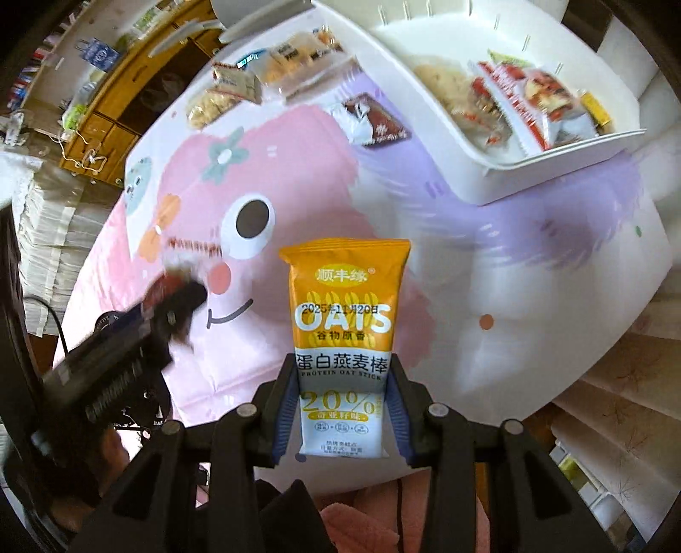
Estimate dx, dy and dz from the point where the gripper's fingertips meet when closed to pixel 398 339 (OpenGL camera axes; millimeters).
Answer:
(44, -1, -73)

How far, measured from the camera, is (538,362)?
0.169 m

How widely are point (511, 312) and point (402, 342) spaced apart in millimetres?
94

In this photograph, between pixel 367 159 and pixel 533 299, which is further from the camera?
pixel 367 159

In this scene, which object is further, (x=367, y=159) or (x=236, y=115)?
(x=236, y=115)

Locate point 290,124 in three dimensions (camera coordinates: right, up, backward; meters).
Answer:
(-0.056, 0.183, -0.237)

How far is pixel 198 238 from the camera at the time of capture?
26.3 cm

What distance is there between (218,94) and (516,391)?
471mm

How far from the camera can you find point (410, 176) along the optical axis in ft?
0.663

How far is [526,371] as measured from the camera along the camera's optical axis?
0.172m

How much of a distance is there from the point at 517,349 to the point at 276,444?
196 millimetres

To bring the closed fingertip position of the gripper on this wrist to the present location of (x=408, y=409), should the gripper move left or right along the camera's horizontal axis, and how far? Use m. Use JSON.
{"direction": "right", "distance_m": 0.020}

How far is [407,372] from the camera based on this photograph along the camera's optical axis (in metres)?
0.199

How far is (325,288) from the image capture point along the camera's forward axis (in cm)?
9.8

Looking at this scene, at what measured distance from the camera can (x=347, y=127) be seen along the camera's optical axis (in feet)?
0.678

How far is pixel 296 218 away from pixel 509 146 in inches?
8.44

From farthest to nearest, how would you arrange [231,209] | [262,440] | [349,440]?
1. [231,209]
2. [349,440]
3. [262,440]

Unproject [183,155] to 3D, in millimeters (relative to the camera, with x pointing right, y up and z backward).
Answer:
(-228, 198, -285)

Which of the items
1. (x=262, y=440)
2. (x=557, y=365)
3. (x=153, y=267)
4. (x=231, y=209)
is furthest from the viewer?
(x=153, y=267)

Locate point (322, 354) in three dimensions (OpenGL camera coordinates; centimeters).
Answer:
(-0.8, -2.5, -10.1)

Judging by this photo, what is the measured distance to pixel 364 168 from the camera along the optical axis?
0.700ft

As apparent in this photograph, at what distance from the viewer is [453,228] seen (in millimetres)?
192

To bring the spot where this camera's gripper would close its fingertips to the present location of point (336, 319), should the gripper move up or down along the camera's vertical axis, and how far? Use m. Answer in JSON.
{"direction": "up", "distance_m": 0.026}

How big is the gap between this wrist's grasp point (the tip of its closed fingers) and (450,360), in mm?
107

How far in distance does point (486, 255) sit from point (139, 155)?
0.569 m

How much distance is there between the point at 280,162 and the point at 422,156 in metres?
0.140

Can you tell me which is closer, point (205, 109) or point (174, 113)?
point (205, 109)
